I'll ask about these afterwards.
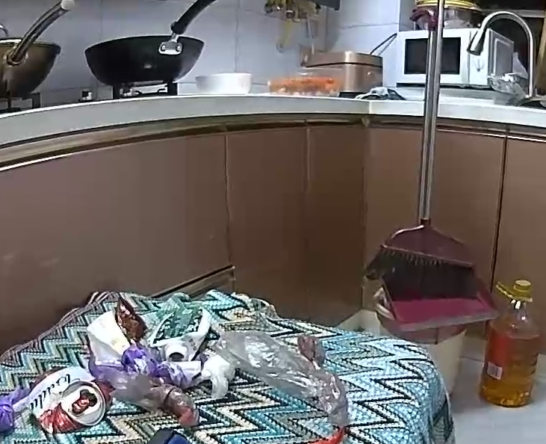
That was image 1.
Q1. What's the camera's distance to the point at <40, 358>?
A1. 23.1 in.

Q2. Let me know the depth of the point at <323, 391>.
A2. 17.2 in.

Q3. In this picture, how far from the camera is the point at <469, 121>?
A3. 47.7 in.

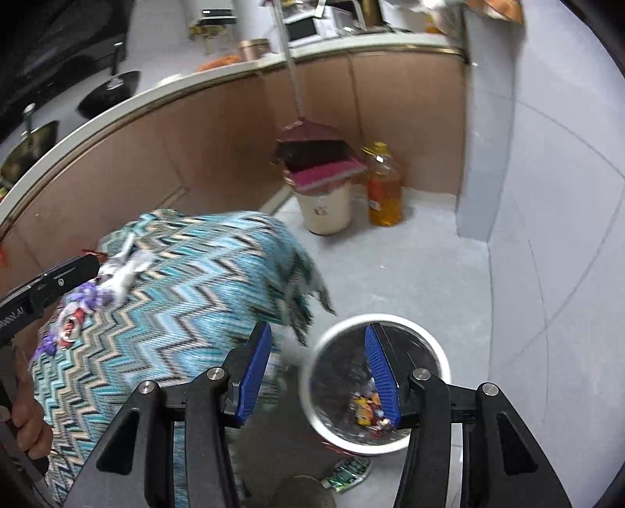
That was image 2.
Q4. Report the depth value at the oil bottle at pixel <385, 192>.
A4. 35.4 in.

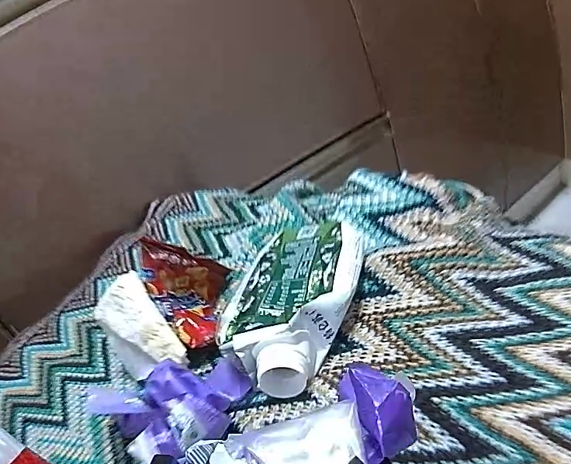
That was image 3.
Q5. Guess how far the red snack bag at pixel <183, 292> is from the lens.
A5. 11.9 in.

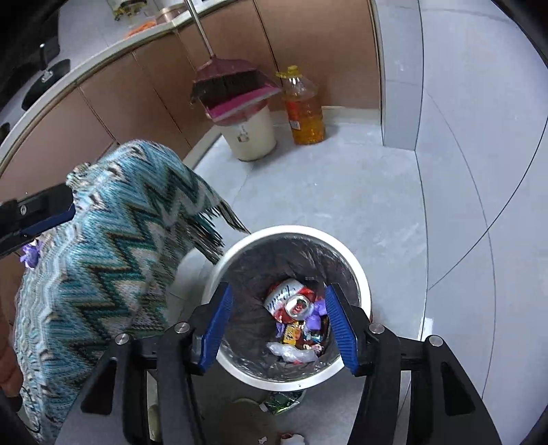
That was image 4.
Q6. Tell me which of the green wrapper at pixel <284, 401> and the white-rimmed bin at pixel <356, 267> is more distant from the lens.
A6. The green wrapper.

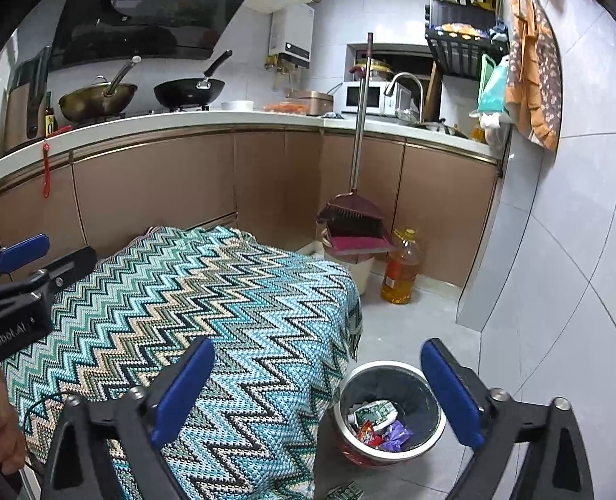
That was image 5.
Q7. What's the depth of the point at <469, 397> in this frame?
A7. 2.5 in.

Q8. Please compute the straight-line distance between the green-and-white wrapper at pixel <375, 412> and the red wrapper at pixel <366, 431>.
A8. 2.6 in.

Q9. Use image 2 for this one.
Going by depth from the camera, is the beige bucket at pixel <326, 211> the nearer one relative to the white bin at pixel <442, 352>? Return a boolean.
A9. False

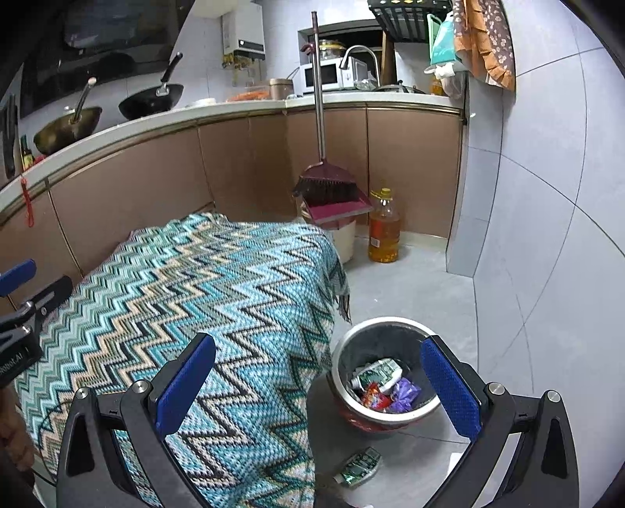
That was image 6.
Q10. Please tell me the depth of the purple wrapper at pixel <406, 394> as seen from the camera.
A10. 18.4 in.

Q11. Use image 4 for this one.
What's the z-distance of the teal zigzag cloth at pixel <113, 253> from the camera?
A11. 6.7 in.

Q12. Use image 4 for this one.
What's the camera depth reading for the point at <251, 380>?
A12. 8.8 in.

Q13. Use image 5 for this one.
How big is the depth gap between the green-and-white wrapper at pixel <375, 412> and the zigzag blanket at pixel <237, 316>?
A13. 6.2 in.

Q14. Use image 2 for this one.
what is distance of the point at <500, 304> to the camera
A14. 22.4 in.

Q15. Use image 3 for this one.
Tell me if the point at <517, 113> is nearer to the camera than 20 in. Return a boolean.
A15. False

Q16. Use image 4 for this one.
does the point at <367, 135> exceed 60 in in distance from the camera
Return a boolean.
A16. False

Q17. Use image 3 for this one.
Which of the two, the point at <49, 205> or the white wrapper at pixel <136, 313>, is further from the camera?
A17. The point at <49, 205>.

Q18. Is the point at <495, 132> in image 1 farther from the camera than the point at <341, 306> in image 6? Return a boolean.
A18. True

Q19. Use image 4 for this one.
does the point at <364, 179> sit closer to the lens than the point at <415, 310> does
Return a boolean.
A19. False

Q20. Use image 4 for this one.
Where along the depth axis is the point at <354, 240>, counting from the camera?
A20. 23.0 in.

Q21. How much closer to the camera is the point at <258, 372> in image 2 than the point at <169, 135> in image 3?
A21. 16.5 in.

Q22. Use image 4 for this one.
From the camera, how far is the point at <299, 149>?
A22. 34.2 in.

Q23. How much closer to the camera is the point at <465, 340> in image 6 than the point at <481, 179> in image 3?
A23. 5.8 in.

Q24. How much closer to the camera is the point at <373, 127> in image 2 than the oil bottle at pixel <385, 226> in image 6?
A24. 6.5 in.

